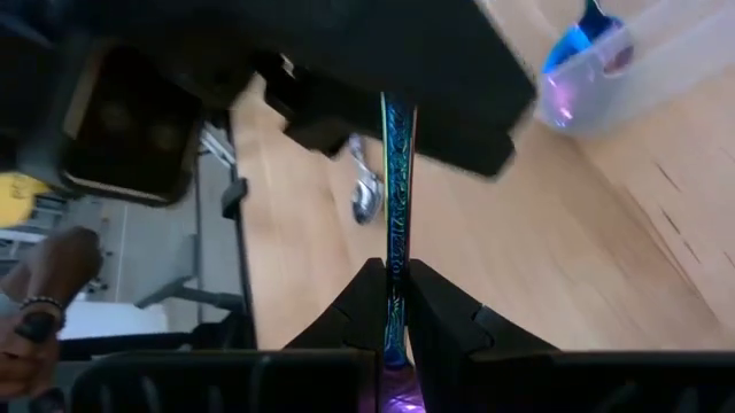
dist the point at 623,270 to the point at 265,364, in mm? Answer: approx. 200 millimetres
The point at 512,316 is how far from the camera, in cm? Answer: approx. 21.1 centimetres
